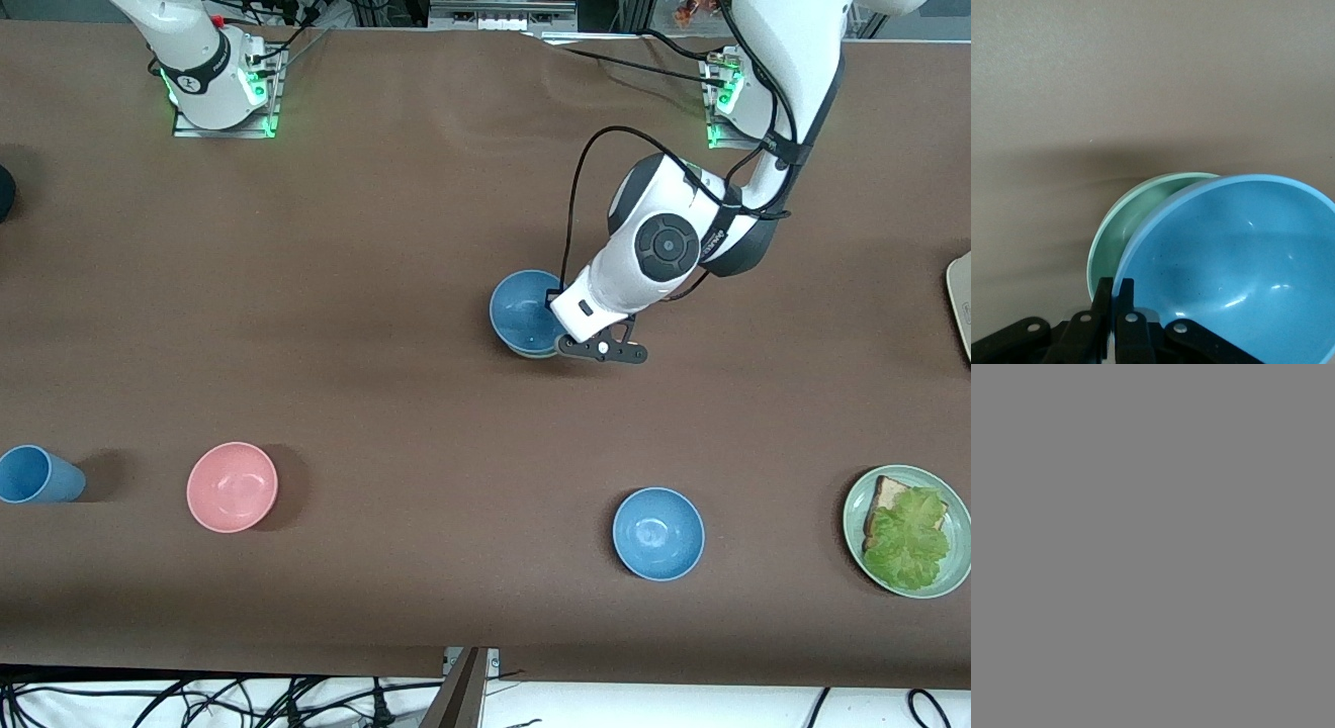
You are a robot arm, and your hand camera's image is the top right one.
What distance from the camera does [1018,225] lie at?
22.3 cm

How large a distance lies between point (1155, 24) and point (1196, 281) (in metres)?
0.178

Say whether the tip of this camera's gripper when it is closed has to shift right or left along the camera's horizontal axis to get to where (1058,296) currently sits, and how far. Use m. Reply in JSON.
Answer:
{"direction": "left", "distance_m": 0.060}

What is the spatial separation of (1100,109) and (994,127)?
77mm

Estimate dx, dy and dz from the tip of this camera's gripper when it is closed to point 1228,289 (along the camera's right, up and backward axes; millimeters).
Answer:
(67, -2, -19)

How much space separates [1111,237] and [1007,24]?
0.515 feet

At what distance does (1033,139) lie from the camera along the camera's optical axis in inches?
8.25

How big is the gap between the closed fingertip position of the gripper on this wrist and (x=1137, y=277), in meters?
0.016

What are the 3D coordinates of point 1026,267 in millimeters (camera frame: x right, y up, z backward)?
(-103, -70, -233)

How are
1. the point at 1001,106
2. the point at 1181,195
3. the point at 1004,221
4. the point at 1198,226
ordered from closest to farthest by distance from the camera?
the point at 1181,195
the point at 1198,226
the point at 1001,106
the point at 1004,221

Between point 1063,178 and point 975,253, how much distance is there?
91mm

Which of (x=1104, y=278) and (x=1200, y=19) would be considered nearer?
(x=1104, y=278)

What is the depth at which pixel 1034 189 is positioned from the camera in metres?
0.219

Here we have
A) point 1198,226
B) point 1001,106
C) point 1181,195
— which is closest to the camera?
point 1181,195

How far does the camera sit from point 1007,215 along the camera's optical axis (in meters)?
0.219

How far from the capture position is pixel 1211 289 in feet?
0.596

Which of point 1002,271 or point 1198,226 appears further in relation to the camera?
point 1002,271

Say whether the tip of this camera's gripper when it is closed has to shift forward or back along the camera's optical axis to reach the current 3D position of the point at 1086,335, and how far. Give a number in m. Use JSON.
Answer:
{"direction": "back", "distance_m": 0.060}

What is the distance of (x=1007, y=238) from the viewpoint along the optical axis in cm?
22.3

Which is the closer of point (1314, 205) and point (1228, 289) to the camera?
point (1314, 205)

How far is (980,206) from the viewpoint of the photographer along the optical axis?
8.34 inches

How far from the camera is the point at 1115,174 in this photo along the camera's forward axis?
0.231 meters

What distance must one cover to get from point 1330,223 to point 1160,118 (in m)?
0.133

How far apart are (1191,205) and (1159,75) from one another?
4.24 inches

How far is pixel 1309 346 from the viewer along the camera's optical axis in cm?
15.7

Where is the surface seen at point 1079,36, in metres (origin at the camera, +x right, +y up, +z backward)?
(-0.051, 0.101, -0.200)

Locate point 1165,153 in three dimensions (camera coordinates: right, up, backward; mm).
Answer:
(10, 23, -237)
